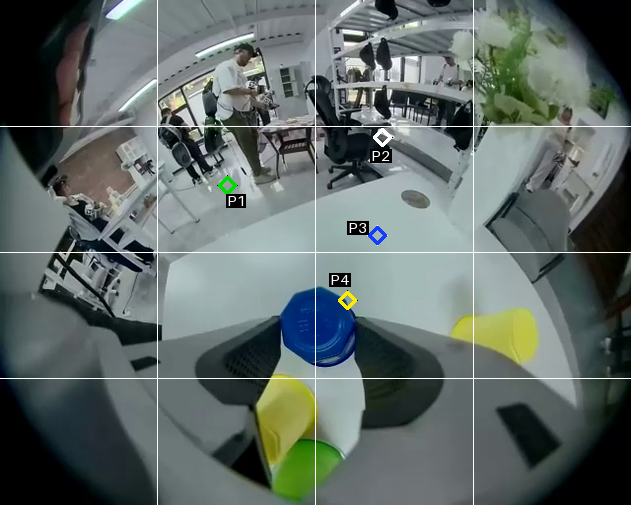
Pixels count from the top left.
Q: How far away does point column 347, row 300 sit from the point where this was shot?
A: 0.163 m
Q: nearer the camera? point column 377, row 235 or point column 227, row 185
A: point column 377, row 235
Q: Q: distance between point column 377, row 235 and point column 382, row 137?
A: 2.617 m
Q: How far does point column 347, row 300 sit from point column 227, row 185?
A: 2.539 m
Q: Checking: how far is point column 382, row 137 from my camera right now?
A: 1.955 m
